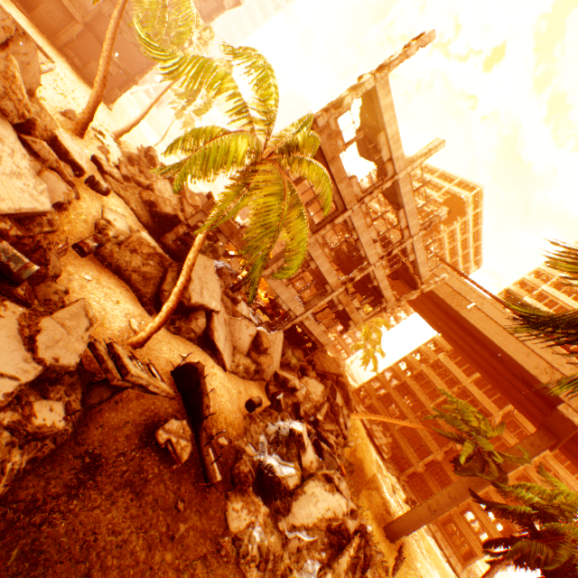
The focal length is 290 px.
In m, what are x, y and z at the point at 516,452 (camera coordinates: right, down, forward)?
(18.89, 13.56, 24.03)

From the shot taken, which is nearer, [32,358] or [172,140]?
[32,358]

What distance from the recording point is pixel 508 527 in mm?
40938

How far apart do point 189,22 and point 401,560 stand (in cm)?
3552

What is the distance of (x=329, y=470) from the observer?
38.3ft

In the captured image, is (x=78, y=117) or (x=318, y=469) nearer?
(x=318, y=469)

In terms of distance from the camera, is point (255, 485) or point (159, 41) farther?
point (159, 41)

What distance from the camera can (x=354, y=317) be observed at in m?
22.3

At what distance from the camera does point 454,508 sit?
3731cm

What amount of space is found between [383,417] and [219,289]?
18.2 meters

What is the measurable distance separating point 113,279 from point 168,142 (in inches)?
2458

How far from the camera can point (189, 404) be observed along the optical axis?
9.08m

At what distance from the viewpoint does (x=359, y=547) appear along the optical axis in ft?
31.8

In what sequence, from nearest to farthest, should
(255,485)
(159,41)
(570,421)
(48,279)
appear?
(48,279), (255,485), (159,41), (570,421)

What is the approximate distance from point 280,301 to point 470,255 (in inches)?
2554

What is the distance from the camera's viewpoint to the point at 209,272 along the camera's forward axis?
13.5m

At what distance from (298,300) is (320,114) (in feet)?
39.1

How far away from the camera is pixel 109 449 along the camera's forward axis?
6695mm

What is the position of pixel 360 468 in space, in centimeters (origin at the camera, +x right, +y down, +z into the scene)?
(678, 1692, 2728)

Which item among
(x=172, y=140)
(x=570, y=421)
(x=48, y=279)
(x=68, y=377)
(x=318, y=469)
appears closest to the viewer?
(x=68, y=377)

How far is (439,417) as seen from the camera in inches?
847

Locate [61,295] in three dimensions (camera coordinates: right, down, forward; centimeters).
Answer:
(-650, 19, 827)

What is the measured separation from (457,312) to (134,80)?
3893 centimetres
